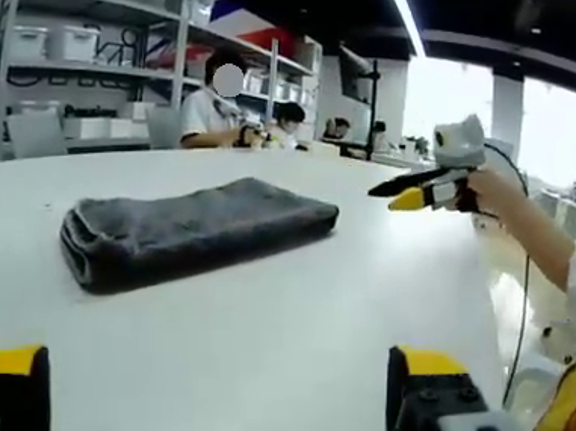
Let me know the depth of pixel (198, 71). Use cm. 328 centimeters
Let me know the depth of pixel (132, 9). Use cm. 196 centimeters
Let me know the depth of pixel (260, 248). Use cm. 38 centimeters
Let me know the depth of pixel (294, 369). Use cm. 19 centimeters
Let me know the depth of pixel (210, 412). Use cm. 15 centimeters
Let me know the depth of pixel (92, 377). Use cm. 14 centimeters
